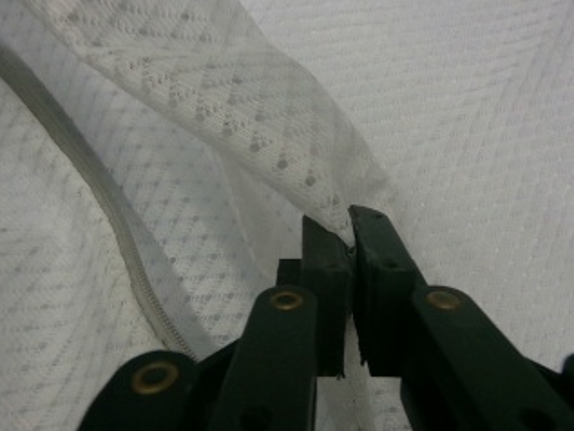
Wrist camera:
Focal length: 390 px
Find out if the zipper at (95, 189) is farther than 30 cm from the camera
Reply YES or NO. NO
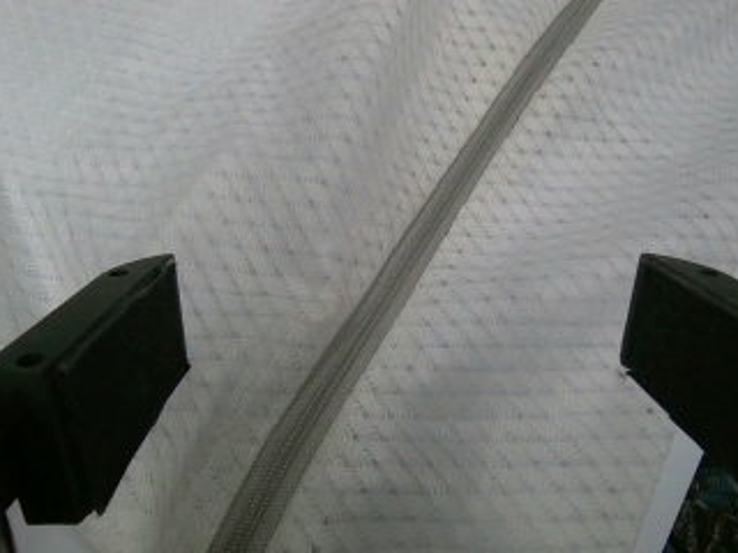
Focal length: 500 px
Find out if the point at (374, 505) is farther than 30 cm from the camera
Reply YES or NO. NO
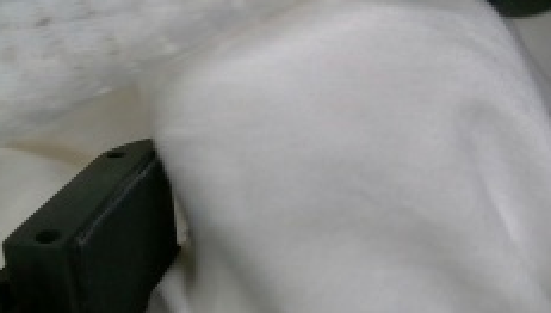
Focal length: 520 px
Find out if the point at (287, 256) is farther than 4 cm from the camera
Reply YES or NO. YES
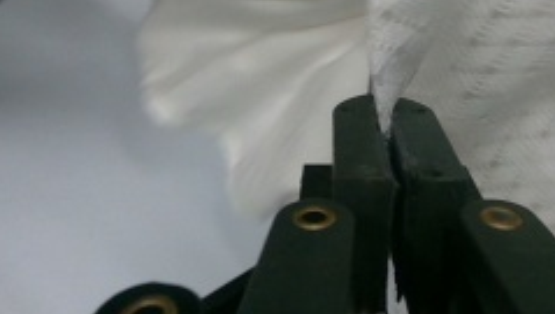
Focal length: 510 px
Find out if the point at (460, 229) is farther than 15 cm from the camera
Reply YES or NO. NO
